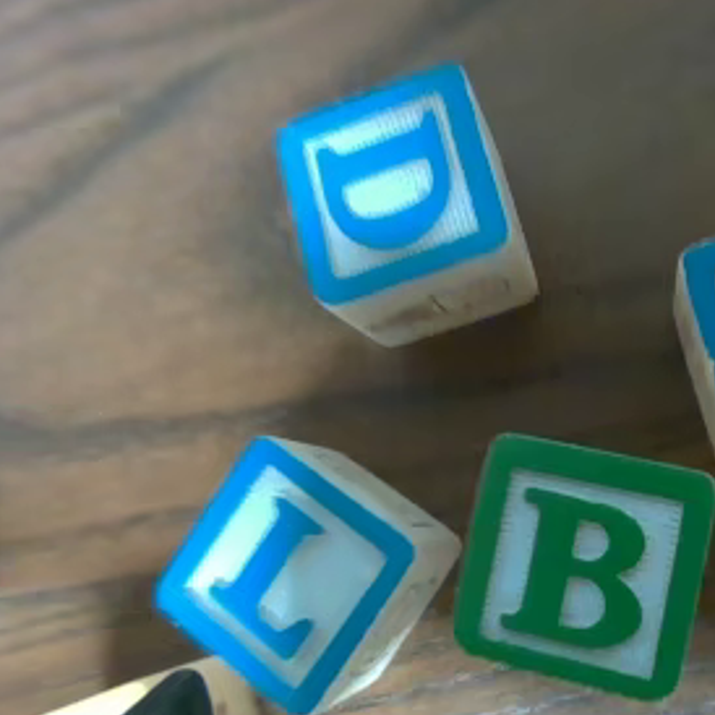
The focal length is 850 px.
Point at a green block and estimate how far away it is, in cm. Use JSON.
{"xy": [591, 520], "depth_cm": 11.0}
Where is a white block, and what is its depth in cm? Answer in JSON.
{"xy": [311, 562], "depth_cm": 11.9}
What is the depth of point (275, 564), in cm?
12.0
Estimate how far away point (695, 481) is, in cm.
10.8
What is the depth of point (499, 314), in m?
0.15
